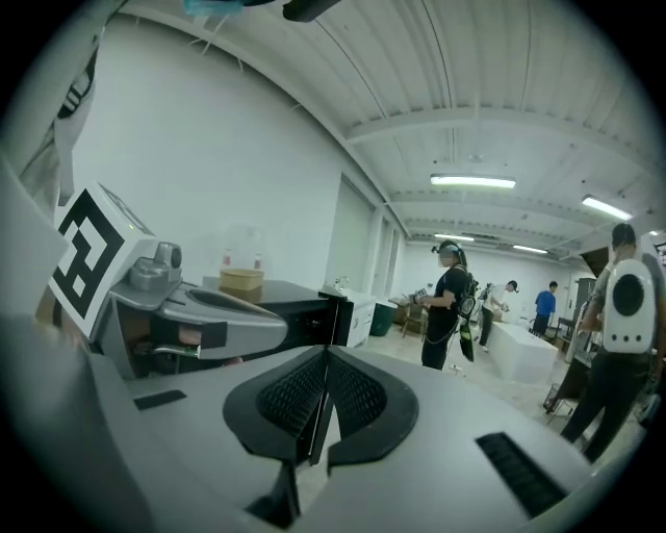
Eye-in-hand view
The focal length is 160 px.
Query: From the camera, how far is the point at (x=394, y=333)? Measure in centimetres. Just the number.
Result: 278.4
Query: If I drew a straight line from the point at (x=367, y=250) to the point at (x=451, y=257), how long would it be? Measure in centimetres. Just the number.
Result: 197.1
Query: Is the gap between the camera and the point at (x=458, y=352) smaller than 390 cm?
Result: yep
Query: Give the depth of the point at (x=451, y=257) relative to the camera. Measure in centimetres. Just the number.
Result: 129.6
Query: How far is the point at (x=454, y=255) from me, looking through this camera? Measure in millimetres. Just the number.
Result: 1275
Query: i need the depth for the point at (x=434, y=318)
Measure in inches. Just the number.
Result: 50.4
